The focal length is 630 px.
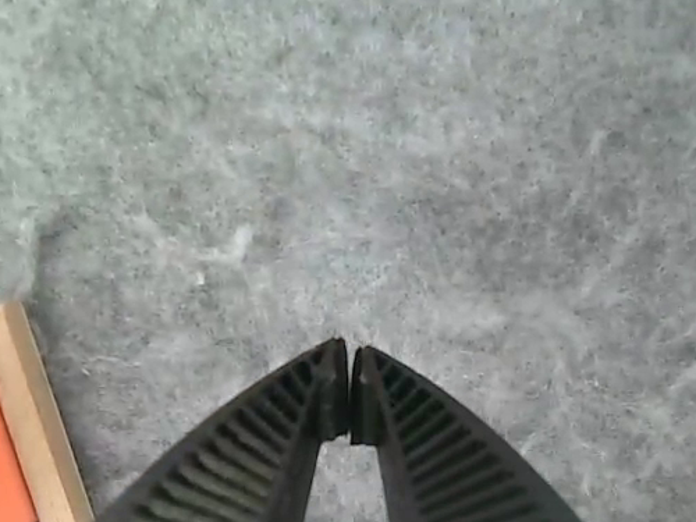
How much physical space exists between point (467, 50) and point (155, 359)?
12.2 centimetres

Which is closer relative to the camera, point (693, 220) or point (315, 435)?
point (315, 435)

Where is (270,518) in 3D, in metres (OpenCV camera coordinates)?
(-0.010, 0.035, 0.087)

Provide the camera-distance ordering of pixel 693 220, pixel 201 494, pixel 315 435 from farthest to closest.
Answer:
pixel 693 220 → pixel 315 435 → pixel 201 494

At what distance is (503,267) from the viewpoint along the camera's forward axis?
173mm

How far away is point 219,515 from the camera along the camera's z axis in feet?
0.28

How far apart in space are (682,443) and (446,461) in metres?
0.11

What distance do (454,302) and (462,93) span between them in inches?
2.28

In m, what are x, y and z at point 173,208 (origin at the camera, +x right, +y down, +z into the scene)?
(-0.048, -0.015, 0.178)

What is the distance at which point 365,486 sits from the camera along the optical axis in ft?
0.59

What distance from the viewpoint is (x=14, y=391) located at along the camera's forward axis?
0.18 metres

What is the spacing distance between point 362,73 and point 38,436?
13.2 centimetres

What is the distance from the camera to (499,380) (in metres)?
0.17

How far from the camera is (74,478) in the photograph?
7.10 inches

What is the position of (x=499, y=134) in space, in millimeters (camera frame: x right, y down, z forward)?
(42, -35, 171)

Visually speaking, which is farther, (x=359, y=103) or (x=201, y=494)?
(x=359, y=103)

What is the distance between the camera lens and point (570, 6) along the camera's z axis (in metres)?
0.17

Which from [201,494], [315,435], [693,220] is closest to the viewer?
[201,494]

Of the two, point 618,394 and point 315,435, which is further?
point 618,394

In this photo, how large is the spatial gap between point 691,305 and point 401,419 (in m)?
0.10

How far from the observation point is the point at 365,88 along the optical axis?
6.79 inches

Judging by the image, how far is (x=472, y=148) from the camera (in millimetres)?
171
